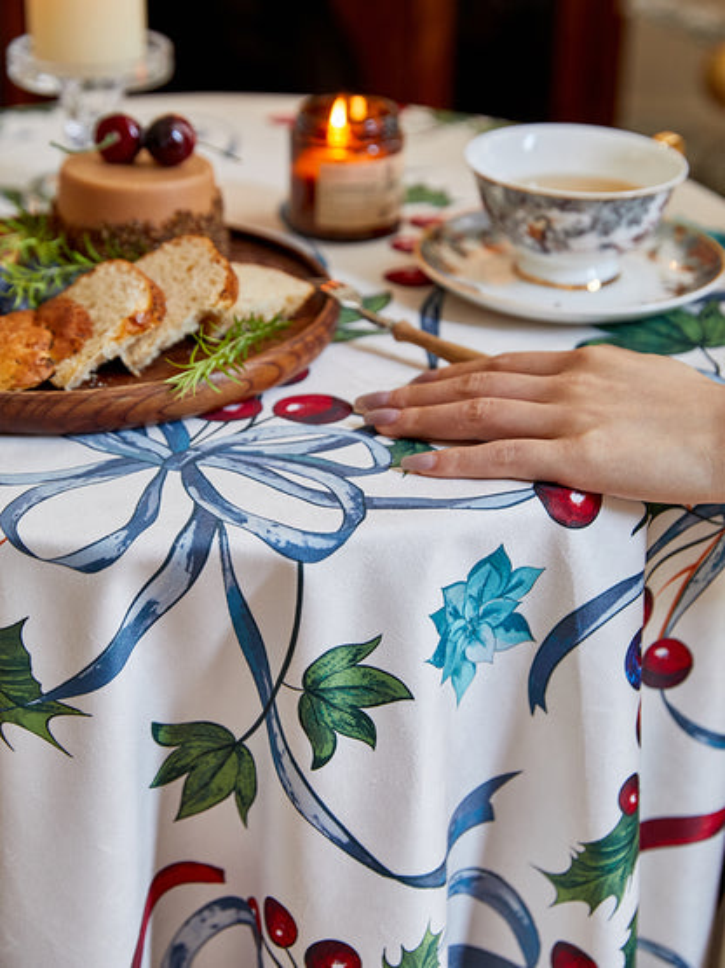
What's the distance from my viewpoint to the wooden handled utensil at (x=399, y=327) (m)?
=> I'd say 0.816 m.
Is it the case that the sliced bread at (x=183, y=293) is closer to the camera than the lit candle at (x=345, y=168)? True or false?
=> true
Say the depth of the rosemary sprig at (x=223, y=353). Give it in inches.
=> Maybe 30.2 in.
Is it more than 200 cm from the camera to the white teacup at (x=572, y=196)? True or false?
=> false
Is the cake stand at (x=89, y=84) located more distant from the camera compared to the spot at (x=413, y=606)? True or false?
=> true
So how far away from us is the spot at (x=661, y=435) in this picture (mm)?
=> Its depth is about 725 mm.
